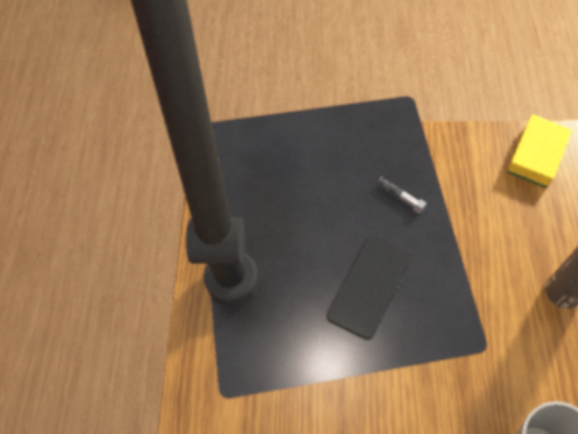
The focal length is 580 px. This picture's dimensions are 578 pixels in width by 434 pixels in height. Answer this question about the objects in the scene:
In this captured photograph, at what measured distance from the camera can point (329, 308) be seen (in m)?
0.787

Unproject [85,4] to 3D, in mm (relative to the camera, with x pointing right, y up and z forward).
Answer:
(-778, 816, 2338)

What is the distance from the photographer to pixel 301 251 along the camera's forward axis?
2.748 ft

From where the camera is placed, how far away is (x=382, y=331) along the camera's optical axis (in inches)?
30.46

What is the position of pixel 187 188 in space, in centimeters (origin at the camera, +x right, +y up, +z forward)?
(-10.3, 2.9, 60.9)

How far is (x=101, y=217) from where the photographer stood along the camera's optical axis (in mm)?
1890

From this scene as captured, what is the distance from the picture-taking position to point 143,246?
1831mm

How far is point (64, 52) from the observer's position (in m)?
2.227

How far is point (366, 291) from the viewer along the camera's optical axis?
0.793 metres

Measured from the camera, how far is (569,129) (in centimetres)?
87.2
